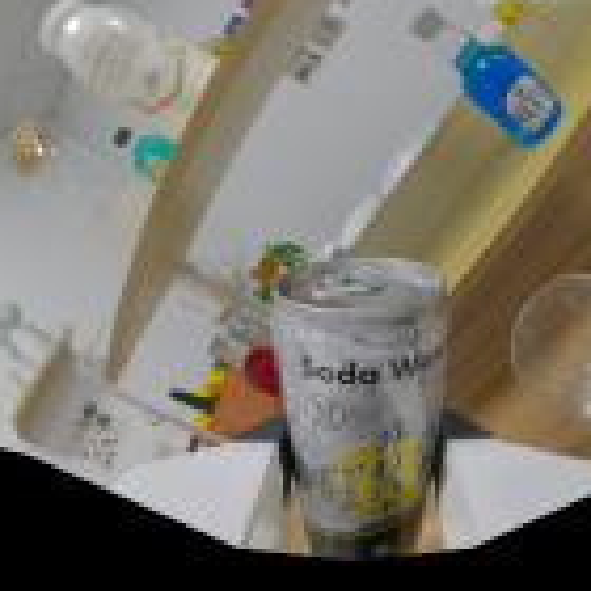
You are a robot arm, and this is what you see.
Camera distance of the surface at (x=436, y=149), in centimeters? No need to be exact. 30 cm
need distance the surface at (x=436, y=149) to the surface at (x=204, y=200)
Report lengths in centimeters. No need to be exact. 22 cm
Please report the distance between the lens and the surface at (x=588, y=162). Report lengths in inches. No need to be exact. 11 in
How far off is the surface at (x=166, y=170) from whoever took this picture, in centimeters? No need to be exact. 17 cm
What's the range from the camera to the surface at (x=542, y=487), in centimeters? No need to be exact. 6 cm
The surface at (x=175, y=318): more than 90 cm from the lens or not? Yes
